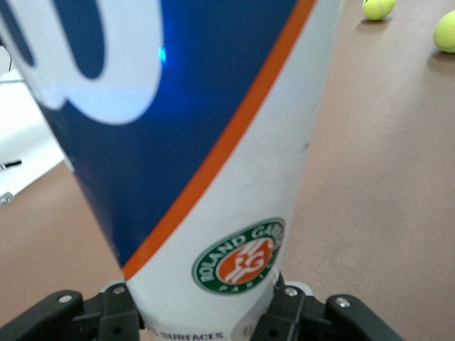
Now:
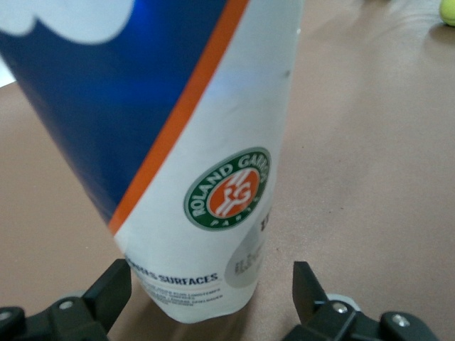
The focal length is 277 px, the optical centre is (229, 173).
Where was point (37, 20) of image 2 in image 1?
moved
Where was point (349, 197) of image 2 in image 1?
[369, 265]
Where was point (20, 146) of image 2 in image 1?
[57, 237]
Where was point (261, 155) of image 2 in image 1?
moved
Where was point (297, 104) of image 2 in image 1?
[307, 163]
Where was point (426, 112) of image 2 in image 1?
[435, 157]
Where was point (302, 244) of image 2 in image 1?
hidden
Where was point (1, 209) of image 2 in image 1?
hidden
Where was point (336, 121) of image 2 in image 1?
[347, 177]
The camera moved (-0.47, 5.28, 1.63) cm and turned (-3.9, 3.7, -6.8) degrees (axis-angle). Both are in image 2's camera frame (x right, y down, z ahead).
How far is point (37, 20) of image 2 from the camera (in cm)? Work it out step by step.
Match in image 1: it moved, so can't triangulate
Estimated depth ≈ 4.8 cm
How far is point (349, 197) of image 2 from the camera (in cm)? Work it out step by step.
Match in image 1: (369, 265)
Lens distortion: small
Without the rotation = (369, 265) rotated by (3.9, -3.7, 6.8) degrees = (335, 256)
Disparity in y = 256 - 197 = 59 px
Pixels from centre = 256 - 173 = 83 px
Depth = (focal length * move down - pixels from centre * move ahead) / disparity = (277 * 5.28 - 83 * 1.63) / 59 = (1462.56 - 135.29) / 59 = 1327.27 / 59 = 22.5 cm
